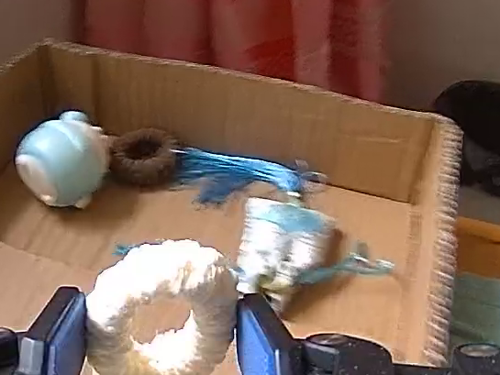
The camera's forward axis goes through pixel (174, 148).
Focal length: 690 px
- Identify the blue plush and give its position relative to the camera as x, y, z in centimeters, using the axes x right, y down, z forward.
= (-5.2, 1.0, 35.4)
